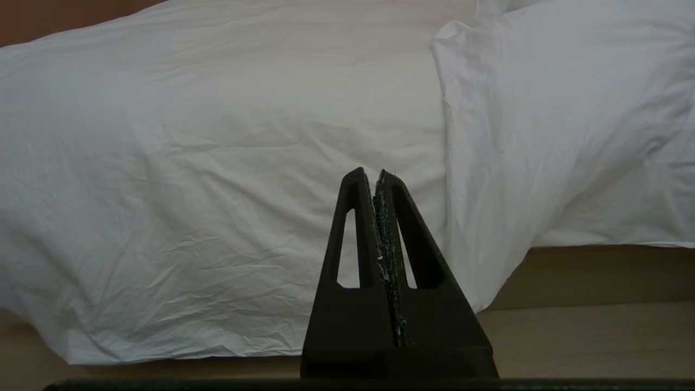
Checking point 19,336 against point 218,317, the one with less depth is point 218,317.
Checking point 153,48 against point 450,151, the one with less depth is point 450,151.
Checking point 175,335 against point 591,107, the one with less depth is point 591,107.
